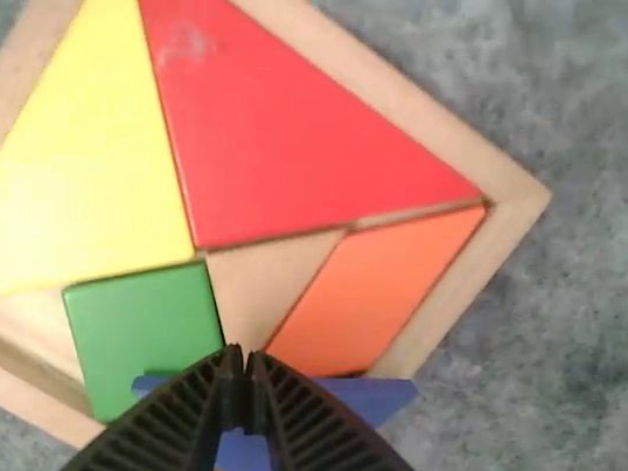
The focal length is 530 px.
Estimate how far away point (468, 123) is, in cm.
13.0
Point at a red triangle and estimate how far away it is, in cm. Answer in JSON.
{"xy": [283, 154], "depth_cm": 12.2}
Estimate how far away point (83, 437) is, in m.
0.139
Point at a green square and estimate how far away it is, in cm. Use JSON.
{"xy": [135, 324], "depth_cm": 13.1}
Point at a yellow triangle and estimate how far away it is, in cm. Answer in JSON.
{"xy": [78, 201], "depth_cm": 12.4}
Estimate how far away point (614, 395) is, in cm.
14.9
